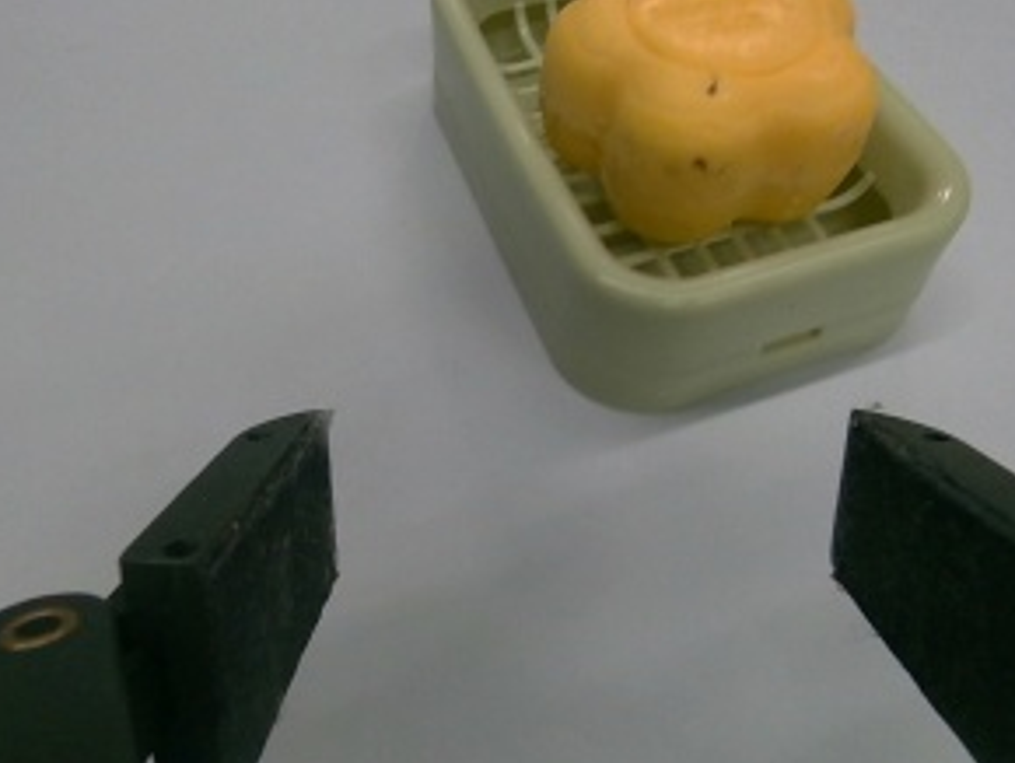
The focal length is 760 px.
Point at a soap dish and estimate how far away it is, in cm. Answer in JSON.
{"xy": [670, 323], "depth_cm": 13.7}
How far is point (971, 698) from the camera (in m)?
0.08
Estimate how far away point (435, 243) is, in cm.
18.3
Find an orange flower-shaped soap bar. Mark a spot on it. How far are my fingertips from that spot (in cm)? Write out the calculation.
Where the fingertips would meet: at (569, 467), depth ≈ 11.4 cm
Orange flower-shaped soap bar: at (708, 92), depth ≈ 13.4 cm
Ahead = object depth - fingertip depth = 13.4 - 11.4 = 2.0 cm
Right of the fingertips ≈ 2.7 cm
Down from the fingertips ≈ -6.5 cm
Distance = √(ahead² + right² + down²) = √(2.0² + 2.7² + (-6.5)²) = 7.3 cm
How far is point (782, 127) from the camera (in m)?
0.14
